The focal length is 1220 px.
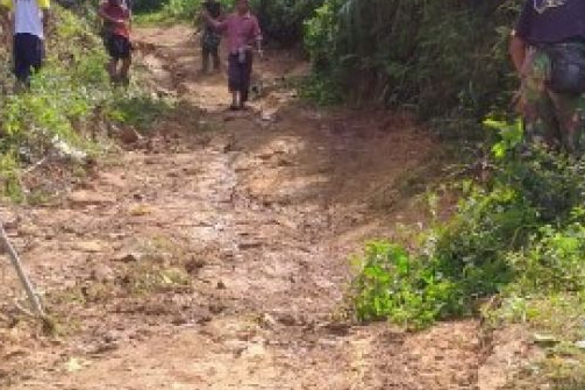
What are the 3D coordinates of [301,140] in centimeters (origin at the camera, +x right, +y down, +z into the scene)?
(9, -52, 1151)

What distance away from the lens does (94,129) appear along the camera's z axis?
11700 mm

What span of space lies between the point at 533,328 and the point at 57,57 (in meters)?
9.77

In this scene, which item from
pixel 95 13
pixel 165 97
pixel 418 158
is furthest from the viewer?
pixel 95 13

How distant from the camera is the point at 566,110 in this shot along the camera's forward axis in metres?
6.53

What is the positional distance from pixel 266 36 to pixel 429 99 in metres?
9.03

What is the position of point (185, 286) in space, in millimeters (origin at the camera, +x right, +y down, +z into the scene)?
(-578, 499, 6639)

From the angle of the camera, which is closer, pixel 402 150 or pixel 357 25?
pixel 402 150

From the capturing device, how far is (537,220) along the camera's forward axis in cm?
616

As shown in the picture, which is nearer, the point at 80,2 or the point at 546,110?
the point at 546,110

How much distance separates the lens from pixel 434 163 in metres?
8.88

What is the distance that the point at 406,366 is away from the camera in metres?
5.20

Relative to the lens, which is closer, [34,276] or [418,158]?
[34,276]

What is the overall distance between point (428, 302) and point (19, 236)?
3323 millimetres

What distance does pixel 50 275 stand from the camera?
7.08 metres

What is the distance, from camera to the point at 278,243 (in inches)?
311

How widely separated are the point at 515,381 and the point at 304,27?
1256 cm

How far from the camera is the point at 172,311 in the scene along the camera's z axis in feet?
20.3

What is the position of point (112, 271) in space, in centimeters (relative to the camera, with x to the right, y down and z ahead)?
(-102, 44, 700)

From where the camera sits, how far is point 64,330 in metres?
5.90

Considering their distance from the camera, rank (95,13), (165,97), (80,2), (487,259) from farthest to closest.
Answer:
1. (80,2)
2. (95,13)
3. (165,97)
4. (487,259)

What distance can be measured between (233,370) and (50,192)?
4597 mm

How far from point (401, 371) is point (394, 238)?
2.54 meters
